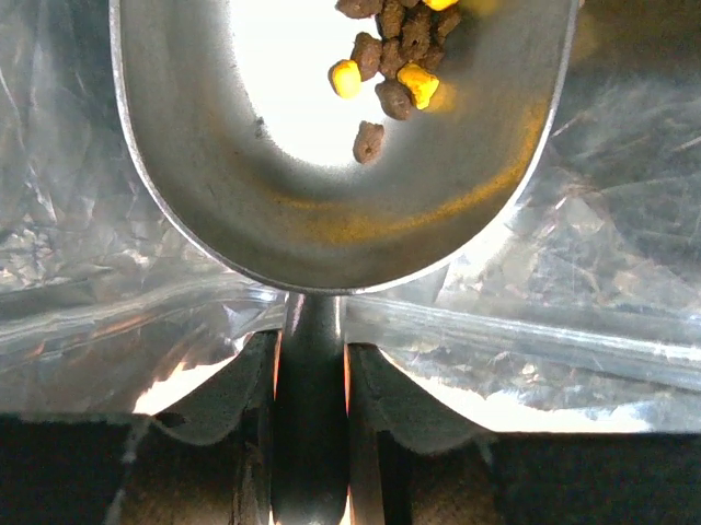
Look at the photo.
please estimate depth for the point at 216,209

Roughly 0.123 m.

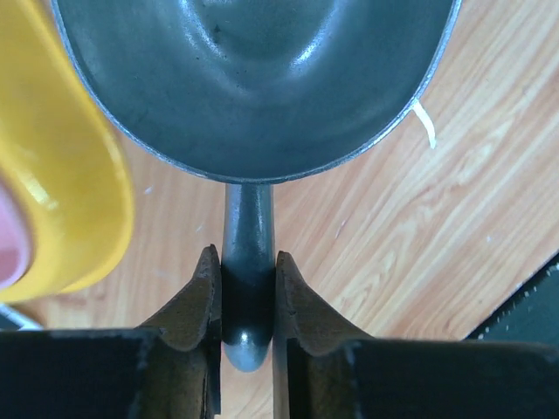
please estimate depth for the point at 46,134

Roughly 0.188 m.

